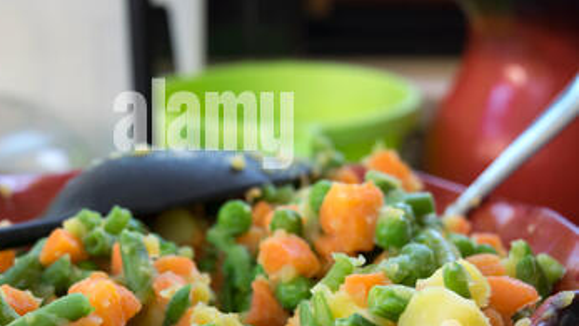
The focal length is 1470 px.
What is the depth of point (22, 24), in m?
0.972
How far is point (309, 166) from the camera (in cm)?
56.6
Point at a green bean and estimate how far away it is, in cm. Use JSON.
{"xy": [44, 321], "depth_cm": 41.8}
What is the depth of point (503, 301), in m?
0.454
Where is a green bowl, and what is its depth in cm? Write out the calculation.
Position in the image: (316, 102)
Opposite edges: (166, 82), (416, 116)
Size in pixels = √((416 - 166)² + (116 - 82)²) = 252 px
True size ≈ 15.1 cm
Depth = focal length · true size / size in pixels = 1470 · 15.1 / 252 = 88.1 cm
